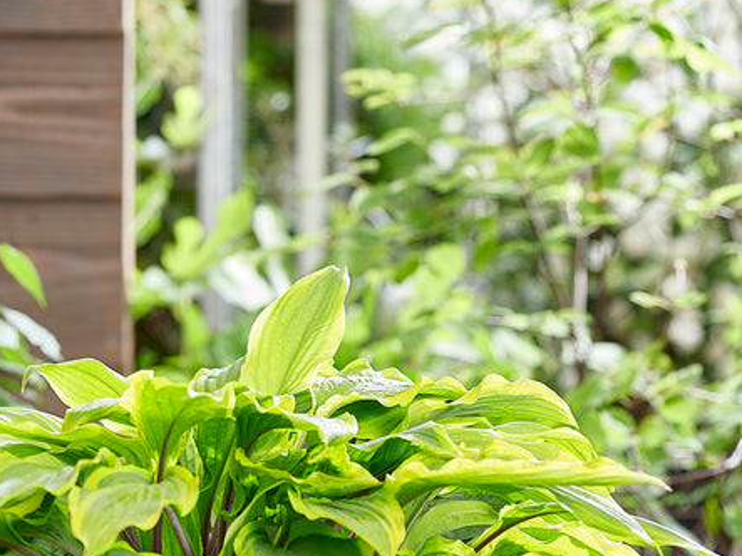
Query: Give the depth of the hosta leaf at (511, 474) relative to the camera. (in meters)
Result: 1.52
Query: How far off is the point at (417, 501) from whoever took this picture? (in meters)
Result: 1.60
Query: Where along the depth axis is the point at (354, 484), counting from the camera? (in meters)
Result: 1.52
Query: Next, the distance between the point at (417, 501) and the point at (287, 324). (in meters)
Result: 0.17
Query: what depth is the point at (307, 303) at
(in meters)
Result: 1.65
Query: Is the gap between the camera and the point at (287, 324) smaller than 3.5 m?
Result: yes
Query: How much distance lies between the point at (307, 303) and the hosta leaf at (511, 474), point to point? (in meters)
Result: 0.22
